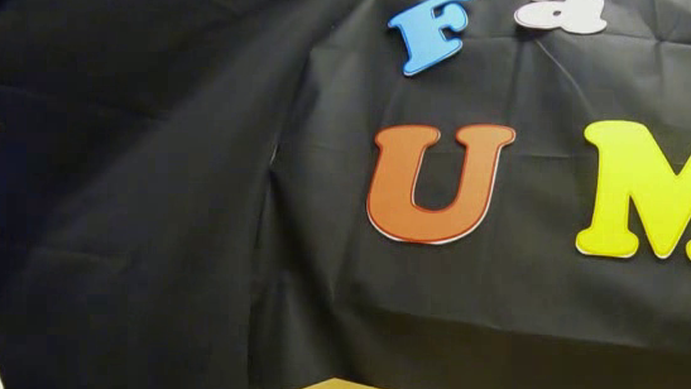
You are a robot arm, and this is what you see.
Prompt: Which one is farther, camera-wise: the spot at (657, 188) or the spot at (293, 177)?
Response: That's the spot at (293, 177).

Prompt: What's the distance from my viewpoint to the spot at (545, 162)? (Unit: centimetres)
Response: Somewhere near 66.8 cm.

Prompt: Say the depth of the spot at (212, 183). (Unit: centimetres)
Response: Roughly 76.2 cm.

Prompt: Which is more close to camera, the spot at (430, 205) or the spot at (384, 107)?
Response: Should be the spot at (430, 205).

